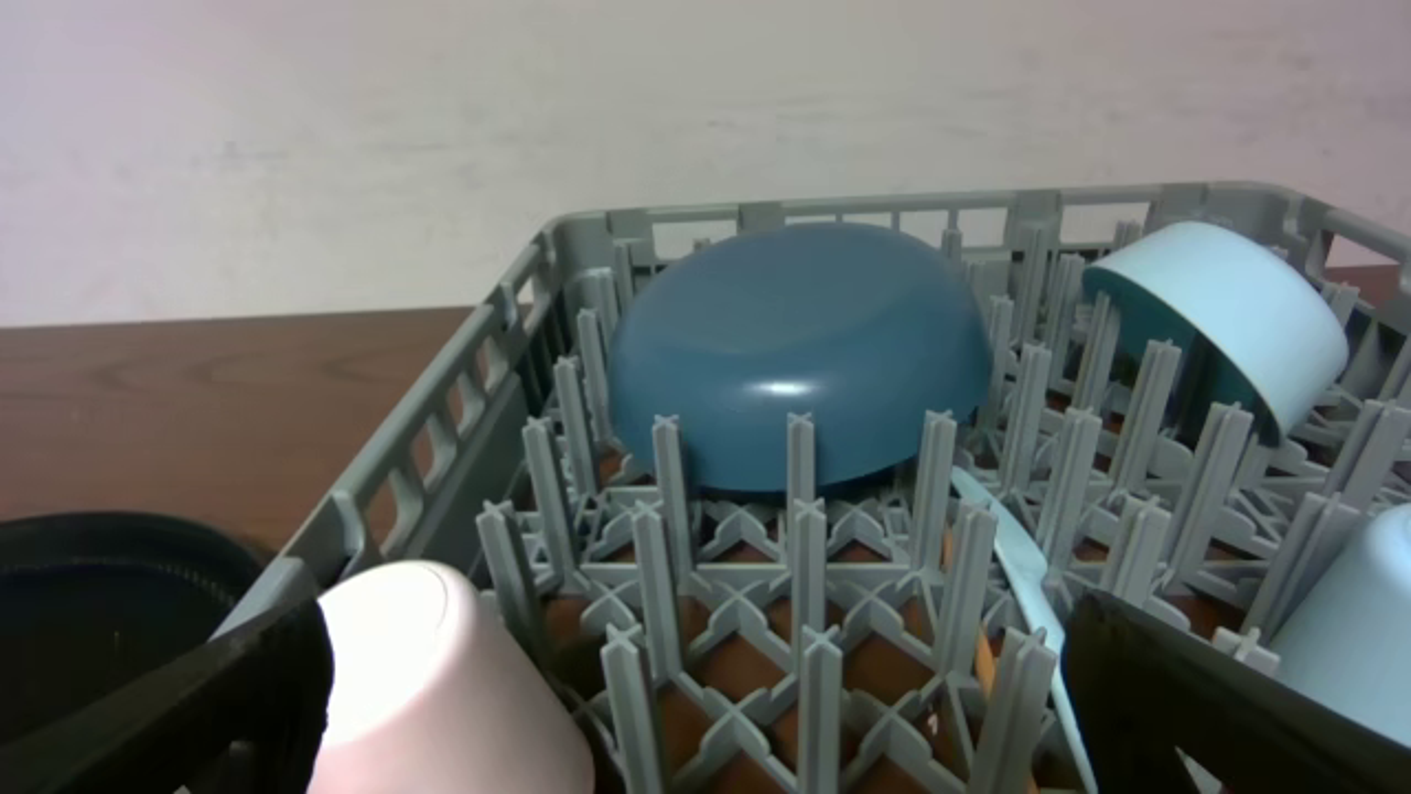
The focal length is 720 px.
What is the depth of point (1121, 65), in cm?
51.2
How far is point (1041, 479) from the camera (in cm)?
35.2
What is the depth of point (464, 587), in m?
0.194
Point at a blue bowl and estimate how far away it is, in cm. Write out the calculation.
Pixel: (816, 320)
Edge pixels: (612, 394), (981, 320)
Size in the image = sqrt((981 - 612)**2 + (394 - 320)**2) = 376 px
Actual size ~ 17.3 cm
Depth = focal length * actual size / size in the image = 720 * 17.3 / 376 = 33.1 cm
